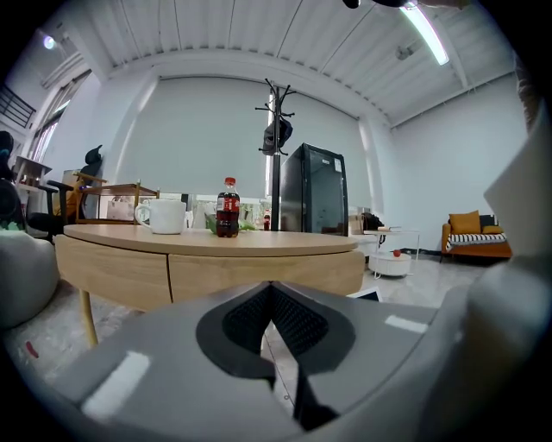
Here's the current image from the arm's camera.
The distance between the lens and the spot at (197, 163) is 1175 mm.
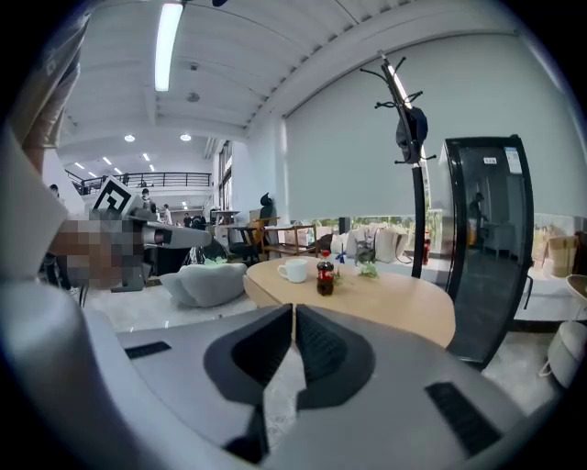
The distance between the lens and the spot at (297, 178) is 1928 mm.
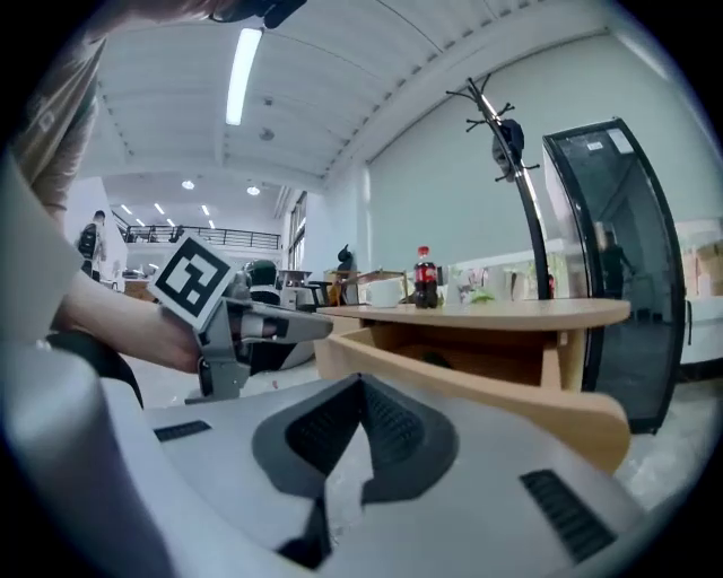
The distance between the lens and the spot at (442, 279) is 1405 mm.
